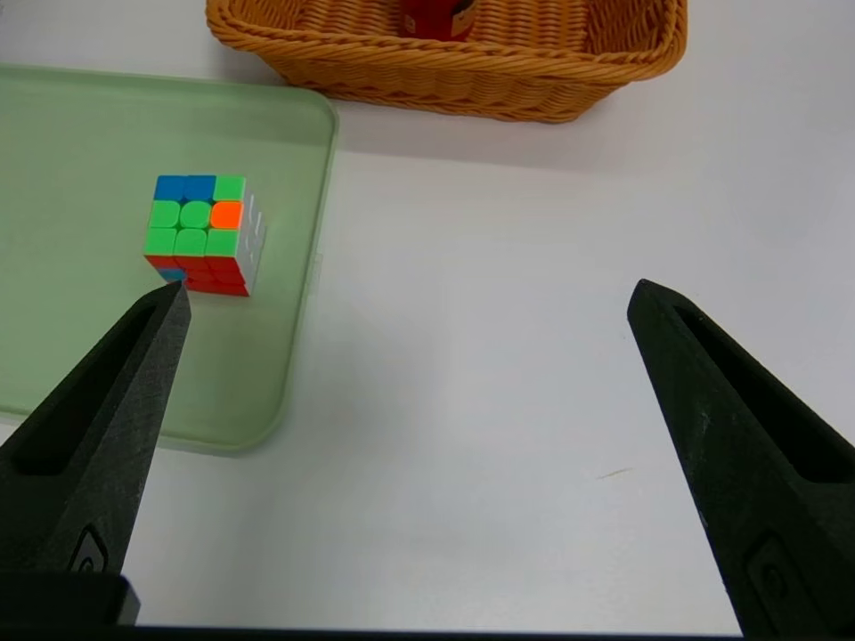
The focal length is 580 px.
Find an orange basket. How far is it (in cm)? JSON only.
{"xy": [552, 52], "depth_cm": 33.9}
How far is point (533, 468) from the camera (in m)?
0.340
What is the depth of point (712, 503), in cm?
8.9
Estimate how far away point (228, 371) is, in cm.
36.8
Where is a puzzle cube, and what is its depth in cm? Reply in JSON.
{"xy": [204, 228], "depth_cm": 34.0}
